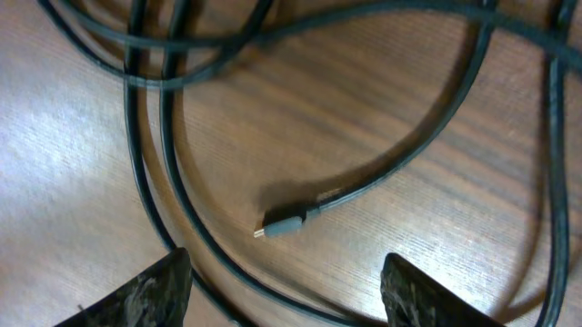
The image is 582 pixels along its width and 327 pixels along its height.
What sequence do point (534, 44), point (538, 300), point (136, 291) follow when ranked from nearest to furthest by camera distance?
point (136, 291) < point (534, 44) < point (538, 300)

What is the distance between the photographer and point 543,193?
12.7 cm

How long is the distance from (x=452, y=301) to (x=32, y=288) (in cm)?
26.1

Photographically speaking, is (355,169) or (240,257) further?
(240,257)

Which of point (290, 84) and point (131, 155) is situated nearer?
point (290, 84)

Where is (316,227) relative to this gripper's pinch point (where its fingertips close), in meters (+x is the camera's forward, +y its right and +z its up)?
(0.057, 0.014, 0.001)

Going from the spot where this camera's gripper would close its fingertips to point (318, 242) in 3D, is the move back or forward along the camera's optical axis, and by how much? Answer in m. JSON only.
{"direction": "forward", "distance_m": 0.059}

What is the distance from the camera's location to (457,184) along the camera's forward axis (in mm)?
133

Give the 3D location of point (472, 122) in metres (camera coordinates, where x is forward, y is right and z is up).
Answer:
(0.125, 0.079, 0.017)

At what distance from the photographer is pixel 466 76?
120 millimetres

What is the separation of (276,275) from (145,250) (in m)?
0.080

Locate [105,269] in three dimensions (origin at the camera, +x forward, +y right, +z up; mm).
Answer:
(186, -117, -68)

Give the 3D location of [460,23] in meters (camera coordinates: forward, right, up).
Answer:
(0.117, 0.069, 0.056)

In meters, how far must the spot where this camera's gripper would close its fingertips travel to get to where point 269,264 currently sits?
0.072

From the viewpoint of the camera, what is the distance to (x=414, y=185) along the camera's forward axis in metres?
0.137

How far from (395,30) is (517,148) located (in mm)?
73

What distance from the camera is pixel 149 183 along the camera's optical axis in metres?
0.163

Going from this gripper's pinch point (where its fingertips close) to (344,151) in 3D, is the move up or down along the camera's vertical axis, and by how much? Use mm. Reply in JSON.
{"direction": "up", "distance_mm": 40}

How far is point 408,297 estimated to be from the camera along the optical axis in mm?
75

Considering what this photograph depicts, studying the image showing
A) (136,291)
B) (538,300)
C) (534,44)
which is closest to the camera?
(136,291)

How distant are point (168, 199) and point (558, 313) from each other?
201 mm

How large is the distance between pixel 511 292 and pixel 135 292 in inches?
6.49

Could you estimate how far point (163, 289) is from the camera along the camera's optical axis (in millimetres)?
73

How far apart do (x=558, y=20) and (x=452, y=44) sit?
3.6 centimetres

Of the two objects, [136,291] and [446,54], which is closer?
[136,291]

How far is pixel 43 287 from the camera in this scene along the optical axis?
0.658 ft

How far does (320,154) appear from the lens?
141 millimetres
